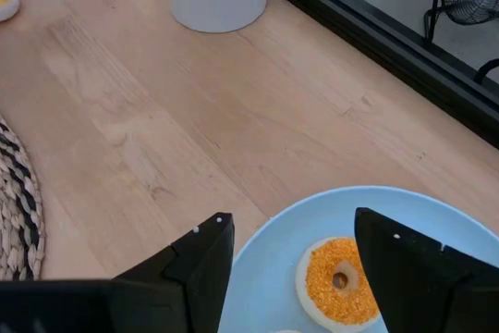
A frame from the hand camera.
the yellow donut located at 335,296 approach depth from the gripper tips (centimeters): 2.4
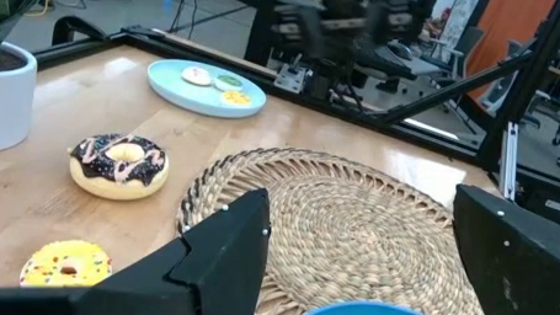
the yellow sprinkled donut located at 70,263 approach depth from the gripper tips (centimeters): 11.4
